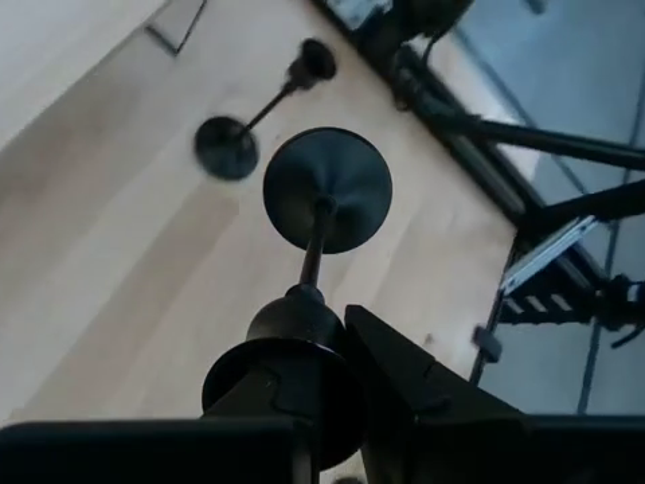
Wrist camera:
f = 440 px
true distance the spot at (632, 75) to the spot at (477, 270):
3.86 m
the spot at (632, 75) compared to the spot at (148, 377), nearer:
the spot at (148, 377)
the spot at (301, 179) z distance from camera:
0.16 m
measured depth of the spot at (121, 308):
0.35 m
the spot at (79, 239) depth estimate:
0.34 m
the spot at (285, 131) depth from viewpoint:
0.49 m
